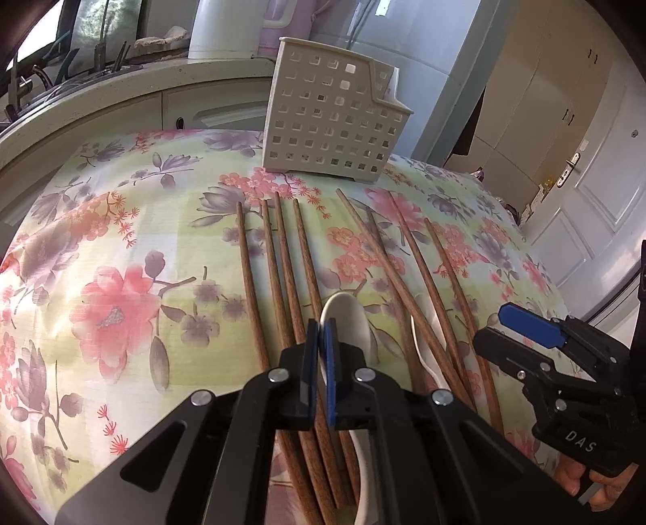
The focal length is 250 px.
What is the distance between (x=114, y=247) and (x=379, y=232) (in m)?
0.244

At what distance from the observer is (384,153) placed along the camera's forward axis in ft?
0.860

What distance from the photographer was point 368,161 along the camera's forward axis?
268 millimetres

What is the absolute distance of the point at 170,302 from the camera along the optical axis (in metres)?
0.142

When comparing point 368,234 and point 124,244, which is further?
point 368,234

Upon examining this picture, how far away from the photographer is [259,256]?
18.5 cm

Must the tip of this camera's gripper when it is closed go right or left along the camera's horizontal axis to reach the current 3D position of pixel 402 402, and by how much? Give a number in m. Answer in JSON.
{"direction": "right", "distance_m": 0.025}

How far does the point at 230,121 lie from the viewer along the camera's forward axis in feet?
1.513

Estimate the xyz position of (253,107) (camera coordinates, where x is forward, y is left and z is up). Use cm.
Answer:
(48.5, 16.0, 37.4)

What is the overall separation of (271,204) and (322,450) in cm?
20.2

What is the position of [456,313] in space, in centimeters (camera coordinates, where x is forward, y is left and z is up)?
(20.3, -12.5, -4.3)

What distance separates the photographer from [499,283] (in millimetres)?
254

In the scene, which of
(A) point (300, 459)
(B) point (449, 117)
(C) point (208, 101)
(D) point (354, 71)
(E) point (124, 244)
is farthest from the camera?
(B) point (449, 117)

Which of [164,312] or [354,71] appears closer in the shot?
[164,312]

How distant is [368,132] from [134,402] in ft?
0.999

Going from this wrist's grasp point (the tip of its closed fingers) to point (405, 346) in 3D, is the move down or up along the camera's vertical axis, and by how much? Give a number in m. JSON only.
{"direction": "down", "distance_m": 0.024}

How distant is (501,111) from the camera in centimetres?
138.4

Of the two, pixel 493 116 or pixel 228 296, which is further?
pixel 493 116

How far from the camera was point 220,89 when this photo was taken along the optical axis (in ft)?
1.225

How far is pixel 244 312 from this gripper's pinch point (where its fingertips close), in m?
0.055

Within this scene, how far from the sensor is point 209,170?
0.236 metres

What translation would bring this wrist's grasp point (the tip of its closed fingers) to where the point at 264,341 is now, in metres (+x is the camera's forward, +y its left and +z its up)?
(0.014, 0.035, -0.011)

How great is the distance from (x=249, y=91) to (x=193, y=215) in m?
0.416

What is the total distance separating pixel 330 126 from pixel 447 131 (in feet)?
2.001

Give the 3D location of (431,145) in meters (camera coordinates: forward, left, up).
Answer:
(0.636, -0.329, 0.363)

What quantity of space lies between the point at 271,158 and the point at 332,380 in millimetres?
233

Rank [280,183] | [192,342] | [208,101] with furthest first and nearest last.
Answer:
[208,101] > [280,183] > [192,342]
